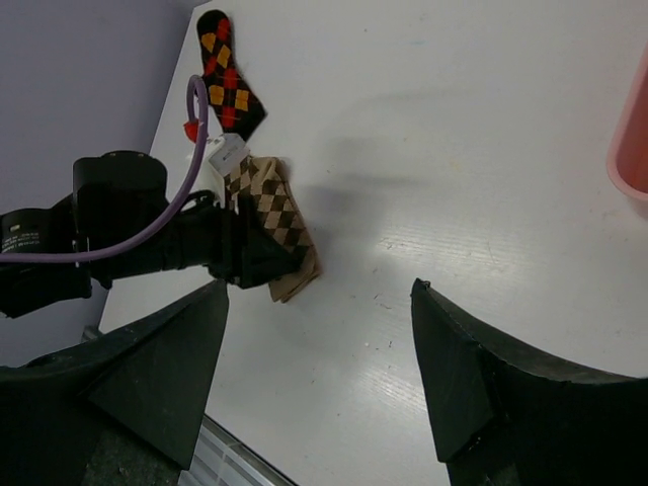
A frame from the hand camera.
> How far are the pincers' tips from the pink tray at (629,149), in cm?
~25.0 centimetres
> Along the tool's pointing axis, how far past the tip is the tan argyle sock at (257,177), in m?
~0.350 metres
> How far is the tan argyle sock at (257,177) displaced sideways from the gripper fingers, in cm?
left 10.4 centimetres
